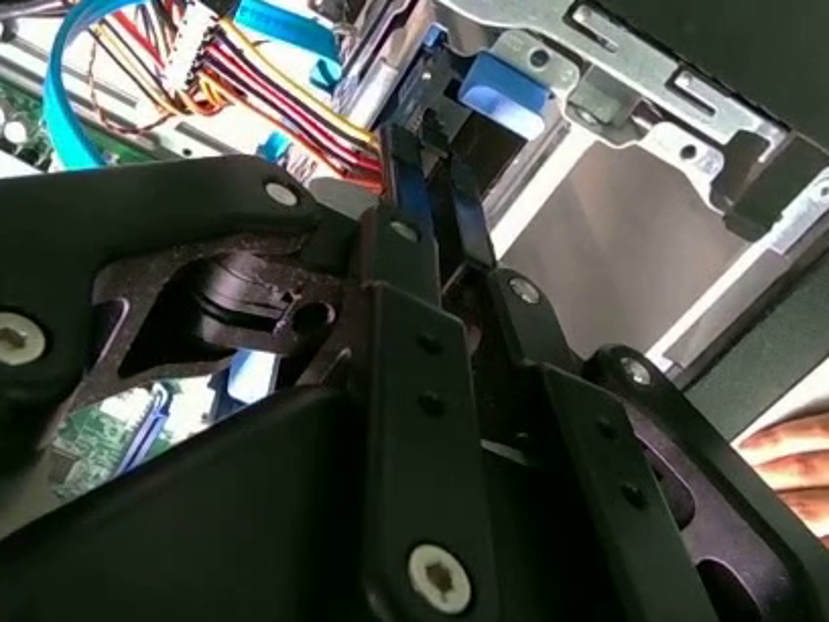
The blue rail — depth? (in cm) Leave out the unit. 14.7
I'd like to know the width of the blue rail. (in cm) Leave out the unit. 1.0
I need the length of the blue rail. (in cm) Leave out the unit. 1.6
